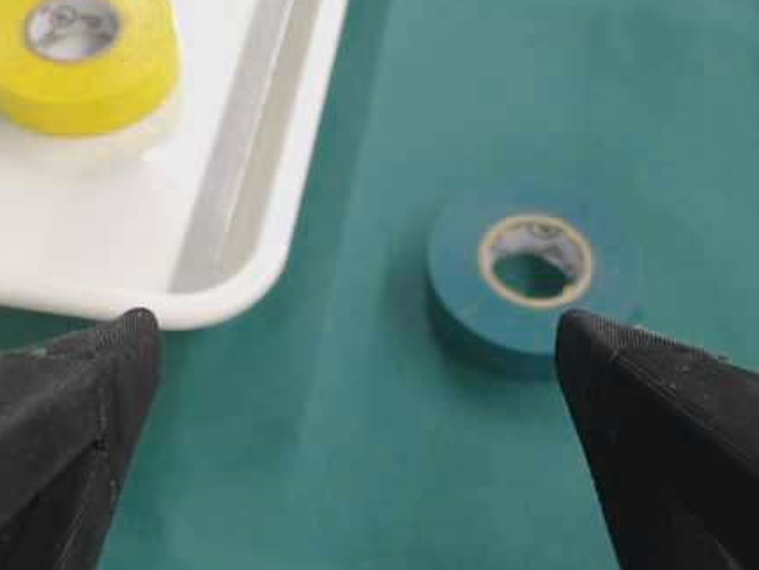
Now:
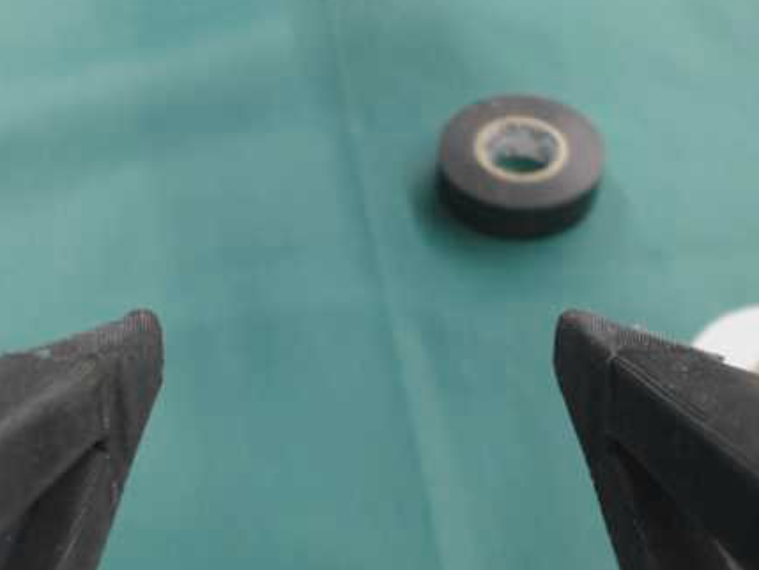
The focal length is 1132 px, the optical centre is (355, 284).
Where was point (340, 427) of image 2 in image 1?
[712, 128]
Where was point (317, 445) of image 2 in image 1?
[688, 136]
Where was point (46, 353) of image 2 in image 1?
on the gripper
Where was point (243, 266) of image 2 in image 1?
out of view
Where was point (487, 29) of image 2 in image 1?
out of view
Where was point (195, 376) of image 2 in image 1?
[589, 52]
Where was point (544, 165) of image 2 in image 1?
out of view
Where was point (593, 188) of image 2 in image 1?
out of view
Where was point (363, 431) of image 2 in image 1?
[732, 137]
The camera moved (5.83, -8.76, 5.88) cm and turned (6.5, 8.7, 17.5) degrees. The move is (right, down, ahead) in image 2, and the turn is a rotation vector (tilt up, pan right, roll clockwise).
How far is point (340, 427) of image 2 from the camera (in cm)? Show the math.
In image 1: (712, 128)
Lens distortion: small
Corrected for the turn = (712, 128) rotated by (-6.5, -8.7, -17.5) degrees = (488, 189)
Parallax in y = 189 - 427 = -238 px
Pixels from centre = 189 - 284 = -95 px
Depth = (focal length * move down - pixels from centre * move ahead) / parallax = (1132 * (-8.76) - (-95) * 5.88) / (-238) = (-9916.32 - (-558.6)) / (-238) = -9357.72 / (-238) = 39.3 cm
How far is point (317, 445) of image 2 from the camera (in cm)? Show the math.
In image 1: (688, 136)
Lens distortion: small
Corrected for the turn = (688, 136) rotated by (-6.5, -8.7, -17.5) degrees = (470, 202)
Parallax in y = 202 - 445 = -243 px
Pixels from centre = 202 - 284 = -82 px
Depth = (focal length * move down - pixels from centre * move ahead) / parallax = (1132 * (-8.76) - (-82) * 5.88) / (-243) = (-9916.32 - (-482.16)) / (-243) = -9434.16 / (-243) = 38.8 cm
